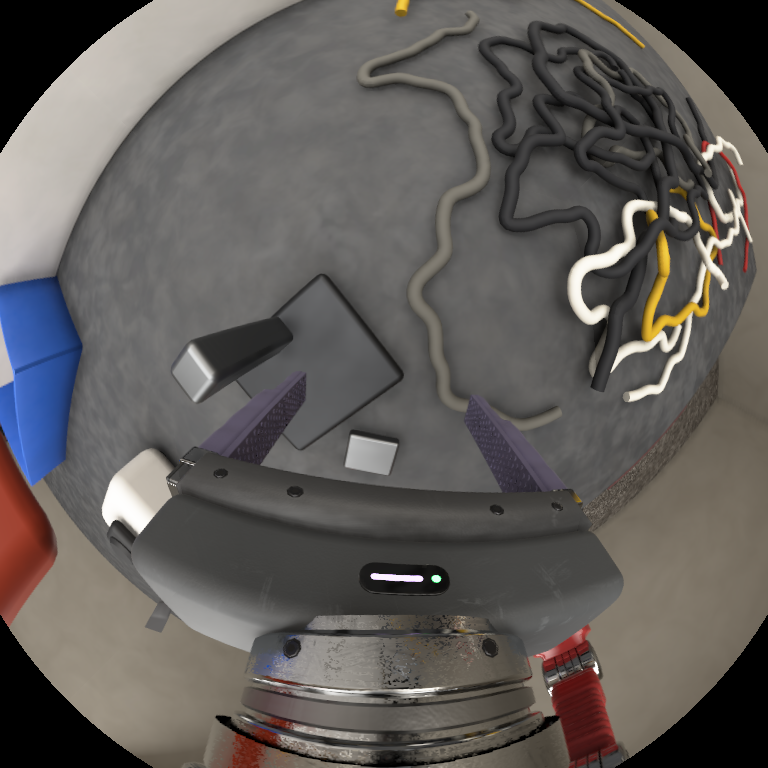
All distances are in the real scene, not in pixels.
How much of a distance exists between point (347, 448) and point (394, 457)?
0.056 m

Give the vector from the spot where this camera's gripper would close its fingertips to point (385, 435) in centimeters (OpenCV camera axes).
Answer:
(-0.1, 5.1, 10.9)

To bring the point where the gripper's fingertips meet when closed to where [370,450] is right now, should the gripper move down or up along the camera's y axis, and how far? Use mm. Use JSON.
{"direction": "down", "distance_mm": 66}

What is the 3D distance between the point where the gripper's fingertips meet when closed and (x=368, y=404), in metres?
0.099

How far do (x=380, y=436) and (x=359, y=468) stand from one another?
0.048 m

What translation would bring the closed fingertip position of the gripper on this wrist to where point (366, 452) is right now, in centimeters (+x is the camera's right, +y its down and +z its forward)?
(-2.3, 6.9, 9.9)

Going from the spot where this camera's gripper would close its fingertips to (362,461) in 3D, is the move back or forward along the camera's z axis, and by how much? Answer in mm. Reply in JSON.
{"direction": "forward", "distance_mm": 103}

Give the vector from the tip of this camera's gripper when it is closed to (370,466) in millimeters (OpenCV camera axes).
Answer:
(-19, 88, 105)

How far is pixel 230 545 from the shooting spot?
0.147 ft

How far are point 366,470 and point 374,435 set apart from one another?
0.153ft

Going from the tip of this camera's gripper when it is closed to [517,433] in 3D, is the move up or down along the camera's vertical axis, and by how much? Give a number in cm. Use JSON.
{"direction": "down", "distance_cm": 1.9}

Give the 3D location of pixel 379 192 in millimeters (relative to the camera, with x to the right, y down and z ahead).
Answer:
(-5, -197, 229)

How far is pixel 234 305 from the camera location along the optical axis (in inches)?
10.52

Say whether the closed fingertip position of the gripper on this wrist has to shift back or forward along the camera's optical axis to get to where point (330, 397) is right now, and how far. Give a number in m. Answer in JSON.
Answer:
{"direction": "forward", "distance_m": 0.075}

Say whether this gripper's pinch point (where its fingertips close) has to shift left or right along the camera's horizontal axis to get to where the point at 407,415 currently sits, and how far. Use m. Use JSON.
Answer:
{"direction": "right", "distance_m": 0.024}

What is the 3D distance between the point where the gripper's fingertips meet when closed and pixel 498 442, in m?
0.093

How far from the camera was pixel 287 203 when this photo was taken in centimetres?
23.1

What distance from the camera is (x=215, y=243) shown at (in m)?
0.242

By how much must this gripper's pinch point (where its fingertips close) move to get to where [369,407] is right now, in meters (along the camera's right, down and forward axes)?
(-0.019, 0.016, 0.097)

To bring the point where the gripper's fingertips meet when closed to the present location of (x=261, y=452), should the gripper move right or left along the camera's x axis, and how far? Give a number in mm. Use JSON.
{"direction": "left", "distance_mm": 65}
